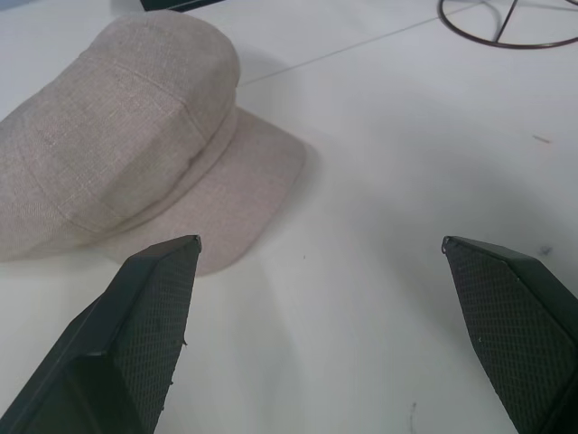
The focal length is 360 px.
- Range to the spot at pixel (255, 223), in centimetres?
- The depth is 24.1 cm.
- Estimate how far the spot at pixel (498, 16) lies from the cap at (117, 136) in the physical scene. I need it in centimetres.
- Straight line: 37.8 cm.
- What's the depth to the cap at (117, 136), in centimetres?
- It's about 17.3 cm away.
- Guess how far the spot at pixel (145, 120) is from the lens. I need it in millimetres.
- 174 mm or so.
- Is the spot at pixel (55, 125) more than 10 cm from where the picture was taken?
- yes
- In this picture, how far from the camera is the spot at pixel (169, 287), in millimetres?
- I'd say 79 mm.
